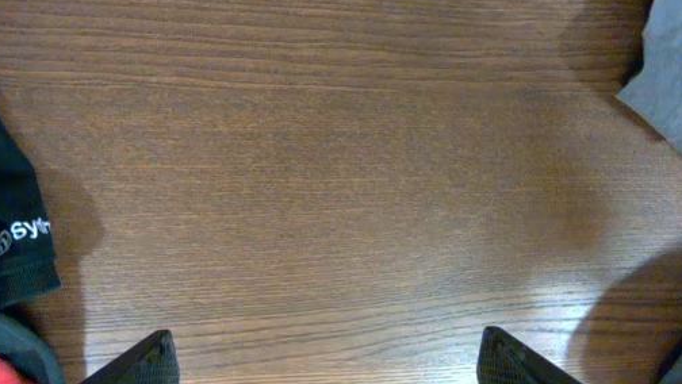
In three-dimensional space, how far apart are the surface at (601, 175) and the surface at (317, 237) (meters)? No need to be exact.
I'd say 0.19 meters.

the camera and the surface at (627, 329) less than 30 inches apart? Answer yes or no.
yes

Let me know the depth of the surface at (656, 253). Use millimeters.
It's about 301 millimeters away.

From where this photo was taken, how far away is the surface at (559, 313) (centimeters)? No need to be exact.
Somewhere near 30 centimeters.

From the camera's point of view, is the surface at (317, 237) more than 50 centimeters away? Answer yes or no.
no

